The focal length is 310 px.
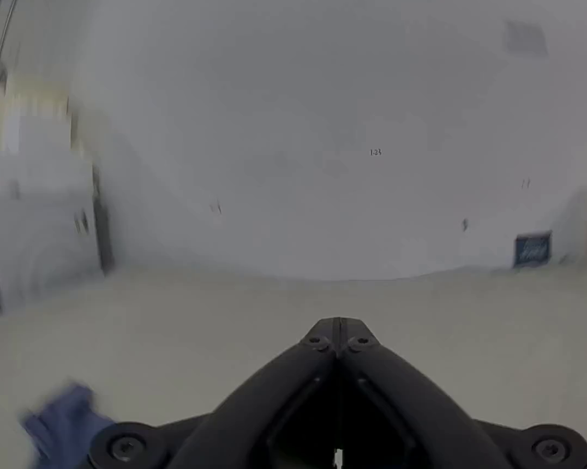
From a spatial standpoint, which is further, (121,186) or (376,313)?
(121,186)

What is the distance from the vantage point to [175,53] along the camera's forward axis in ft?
3.946

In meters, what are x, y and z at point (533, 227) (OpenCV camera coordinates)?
(0.944, 0.007, 0.979)

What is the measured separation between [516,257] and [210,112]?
4.581ft

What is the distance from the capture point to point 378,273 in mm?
1152

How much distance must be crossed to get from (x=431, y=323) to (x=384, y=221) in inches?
20.09

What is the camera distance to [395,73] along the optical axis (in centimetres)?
100.9

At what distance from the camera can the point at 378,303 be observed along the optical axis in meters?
0.864

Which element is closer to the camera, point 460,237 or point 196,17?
point 460,237

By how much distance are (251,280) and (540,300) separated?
39.38 inches

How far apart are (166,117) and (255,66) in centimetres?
47.1

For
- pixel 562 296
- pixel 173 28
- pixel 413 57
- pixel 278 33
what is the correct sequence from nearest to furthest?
pixel 562 296 → pixel 413 57 → pixel 278 33 → pixel 173 28

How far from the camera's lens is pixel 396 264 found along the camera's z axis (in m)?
1.130

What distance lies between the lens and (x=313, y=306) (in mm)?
904

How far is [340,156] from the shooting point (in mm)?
1115

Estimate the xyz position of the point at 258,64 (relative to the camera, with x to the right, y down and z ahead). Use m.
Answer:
(-0.160, -0.680, 1.123)

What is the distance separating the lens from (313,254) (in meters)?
1.200

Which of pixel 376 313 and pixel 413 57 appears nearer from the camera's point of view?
pixel 376 313

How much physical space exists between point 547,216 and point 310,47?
47.00 inches

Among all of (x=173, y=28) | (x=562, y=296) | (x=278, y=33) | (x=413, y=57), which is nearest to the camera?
(x=562, y=296)

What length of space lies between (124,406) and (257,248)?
33.07 inches

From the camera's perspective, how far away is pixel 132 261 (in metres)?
1.438

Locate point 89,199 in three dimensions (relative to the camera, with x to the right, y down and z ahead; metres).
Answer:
(-0.942, -0.122, 1.239)
